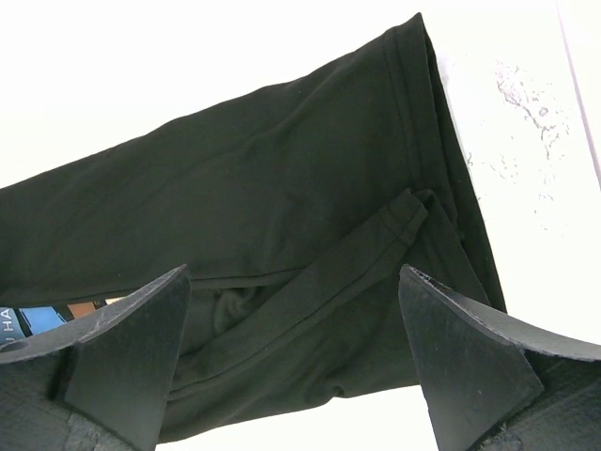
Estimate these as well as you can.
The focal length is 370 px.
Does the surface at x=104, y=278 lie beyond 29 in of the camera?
No

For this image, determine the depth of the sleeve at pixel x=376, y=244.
19.5 cm from the camera.

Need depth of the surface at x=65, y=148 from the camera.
About 31.8 cm from the camera.

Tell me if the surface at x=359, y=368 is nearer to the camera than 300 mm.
Yes

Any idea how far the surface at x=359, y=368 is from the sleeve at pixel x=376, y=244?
They're about 8.0 cm apart.

